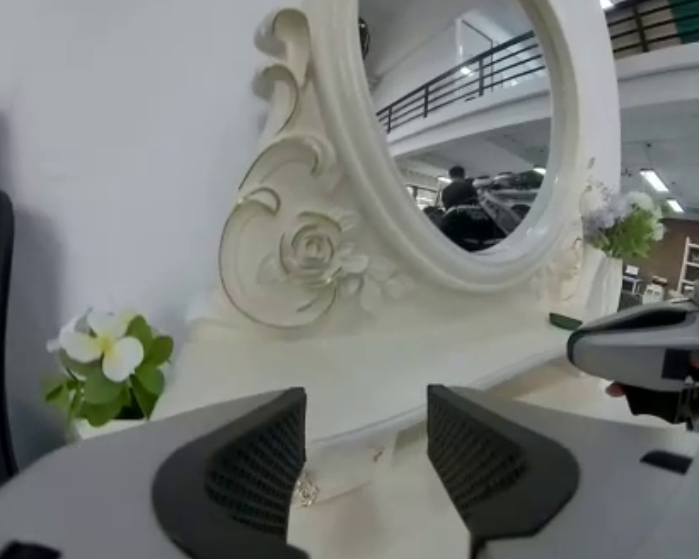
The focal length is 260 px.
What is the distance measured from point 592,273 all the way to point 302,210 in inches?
25.40

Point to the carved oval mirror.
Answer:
(461,75)

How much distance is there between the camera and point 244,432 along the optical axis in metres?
0.07

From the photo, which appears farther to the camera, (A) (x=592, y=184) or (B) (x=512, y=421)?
(A) (x=592, y=184)

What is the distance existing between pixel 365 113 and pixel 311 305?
0.20m

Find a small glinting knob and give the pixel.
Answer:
(307, 489)

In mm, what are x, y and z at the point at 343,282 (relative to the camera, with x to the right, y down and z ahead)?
(-6, 3, 265)

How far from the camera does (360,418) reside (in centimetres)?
16.4

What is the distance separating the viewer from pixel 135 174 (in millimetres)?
236

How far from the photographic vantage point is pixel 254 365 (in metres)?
0.22

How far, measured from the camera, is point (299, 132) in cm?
21.1

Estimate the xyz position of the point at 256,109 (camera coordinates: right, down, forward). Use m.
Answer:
(-0.093, -0.163, 0.213)

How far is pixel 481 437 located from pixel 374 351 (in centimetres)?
20.7

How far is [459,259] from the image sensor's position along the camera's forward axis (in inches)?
11.71

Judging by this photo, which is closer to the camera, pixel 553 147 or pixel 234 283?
pixel 234 283

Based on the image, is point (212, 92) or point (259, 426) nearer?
point (259, 426)

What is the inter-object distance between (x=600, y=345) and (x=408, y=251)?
0.640ft

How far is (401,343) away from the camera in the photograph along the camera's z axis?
0.29m

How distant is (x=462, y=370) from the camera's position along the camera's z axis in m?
0.23
